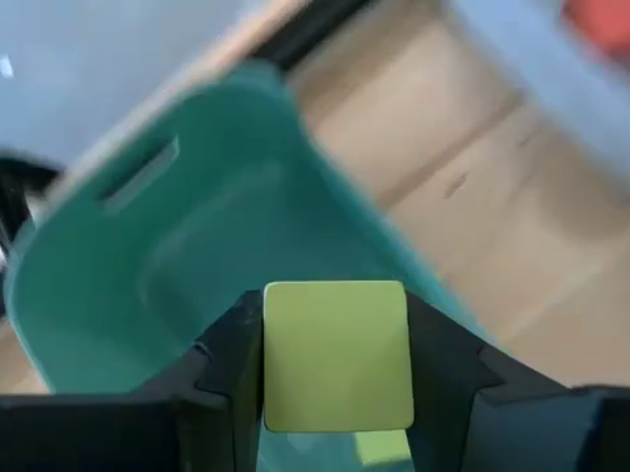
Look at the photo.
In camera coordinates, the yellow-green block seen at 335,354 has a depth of 0.085m.
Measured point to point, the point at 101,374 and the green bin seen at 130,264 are 0.062m apart.
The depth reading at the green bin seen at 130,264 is 0.225m.
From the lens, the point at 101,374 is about 0.185m away.
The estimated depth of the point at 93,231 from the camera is 0.188m.
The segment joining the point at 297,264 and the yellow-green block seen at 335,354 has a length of 0.144m.
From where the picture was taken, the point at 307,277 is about 0.227m away.
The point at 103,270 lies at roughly 0.208m from the camera.
